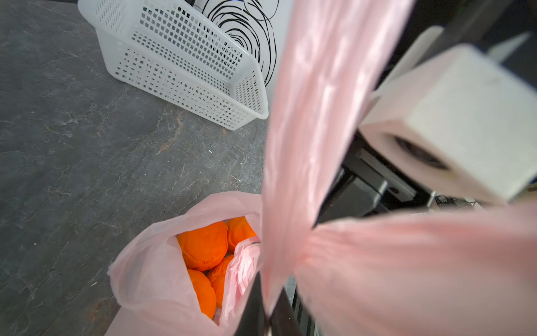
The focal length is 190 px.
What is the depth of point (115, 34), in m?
0.275
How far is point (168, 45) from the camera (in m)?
0.492
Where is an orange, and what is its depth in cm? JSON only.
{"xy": [202, 243], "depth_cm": 25.9}
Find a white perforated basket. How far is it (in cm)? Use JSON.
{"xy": [166, 50], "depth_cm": 49.1}
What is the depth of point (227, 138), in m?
0.486
